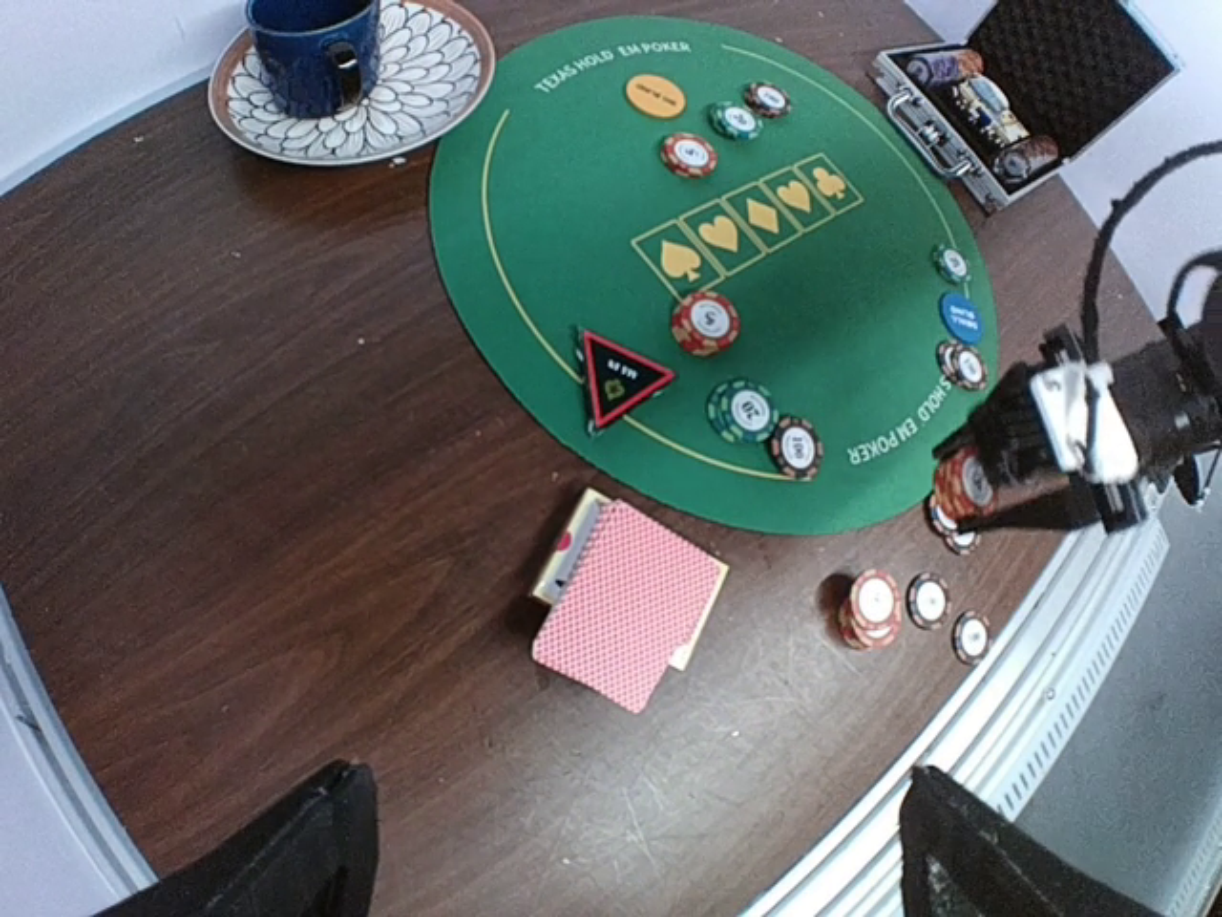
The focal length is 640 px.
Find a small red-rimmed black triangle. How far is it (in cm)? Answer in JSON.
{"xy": [625, 375], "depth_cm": 37.7}
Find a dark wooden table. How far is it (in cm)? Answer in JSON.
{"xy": [231, 423], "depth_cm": 31.7}
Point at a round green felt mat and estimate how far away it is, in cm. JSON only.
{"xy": [556, 213], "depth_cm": 40.5}
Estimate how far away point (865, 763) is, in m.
0.370
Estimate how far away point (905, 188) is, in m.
0.518
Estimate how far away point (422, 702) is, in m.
0.312
